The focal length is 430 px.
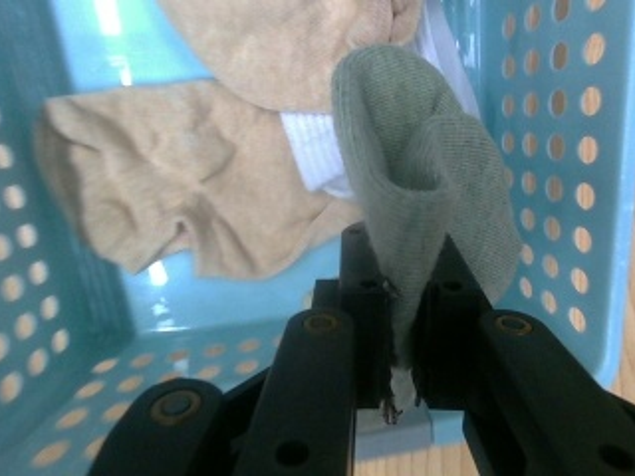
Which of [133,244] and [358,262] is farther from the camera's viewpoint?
[133,244]

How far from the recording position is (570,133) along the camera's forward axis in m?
0.138

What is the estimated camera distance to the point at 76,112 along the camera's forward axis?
6.70 inches

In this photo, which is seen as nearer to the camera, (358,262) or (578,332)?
(358,262)

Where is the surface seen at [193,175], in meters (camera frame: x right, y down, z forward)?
(-0.051, -0.026, 0.183)

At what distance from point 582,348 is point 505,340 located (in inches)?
4.20

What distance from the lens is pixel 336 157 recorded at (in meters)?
0.172

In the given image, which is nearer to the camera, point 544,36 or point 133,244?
point 544,36

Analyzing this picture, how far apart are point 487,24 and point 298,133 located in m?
0.092

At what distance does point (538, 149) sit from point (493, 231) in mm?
60

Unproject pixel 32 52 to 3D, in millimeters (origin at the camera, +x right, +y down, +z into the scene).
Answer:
(-107, -70, 170)

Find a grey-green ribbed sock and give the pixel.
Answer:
(425, 179)

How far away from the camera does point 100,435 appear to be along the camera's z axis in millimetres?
149

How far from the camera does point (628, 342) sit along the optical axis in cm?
23.8

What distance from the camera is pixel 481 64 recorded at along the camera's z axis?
0.598 feet

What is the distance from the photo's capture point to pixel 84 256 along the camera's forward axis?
19.1 centimetres

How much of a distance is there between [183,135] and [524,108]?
0.136 m

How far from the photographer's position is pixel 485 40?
0.179m
